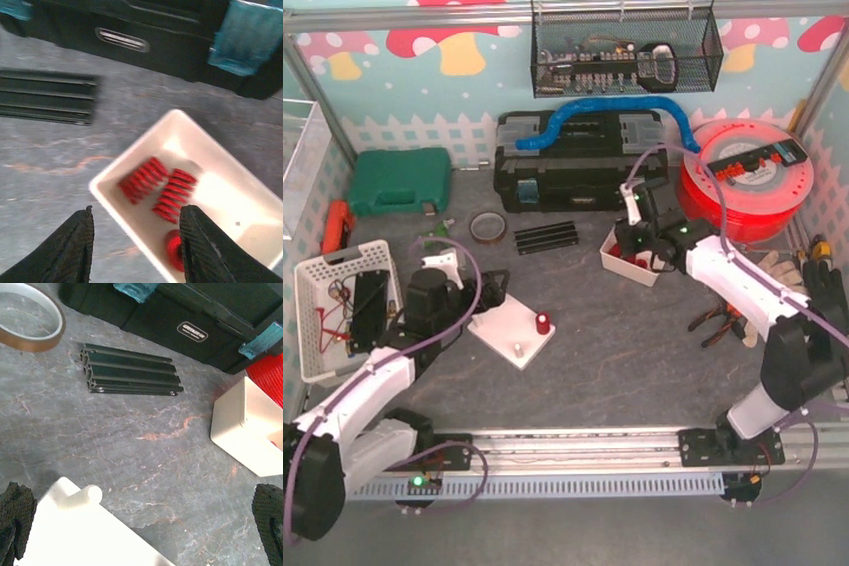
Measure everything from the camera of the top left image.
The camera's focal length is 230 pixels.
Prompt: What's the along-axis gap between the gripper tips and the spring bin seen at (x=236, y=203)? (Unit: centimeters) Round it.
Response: 13

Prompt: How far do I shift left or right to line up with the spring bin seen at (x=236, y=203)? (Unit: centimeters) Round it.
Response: right 12

